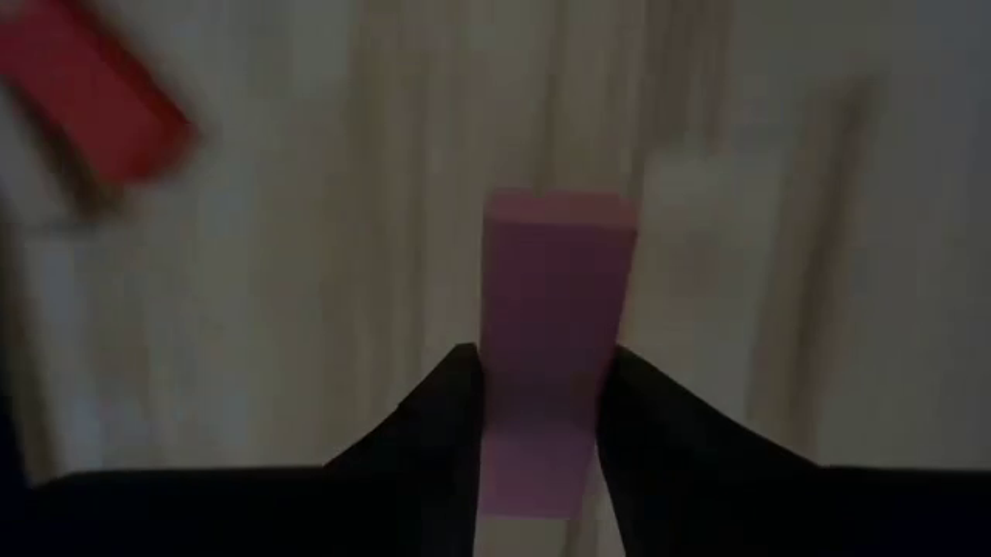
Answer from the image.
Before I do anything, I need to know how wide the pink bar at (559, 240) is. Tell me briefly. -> For the pink bar at (559, 240), the width is 2.3 cm.
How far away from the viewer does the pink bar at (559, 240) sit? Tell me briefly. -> The z-distance from the camera to the pink bar at (559, 240) is 8.0 cm.
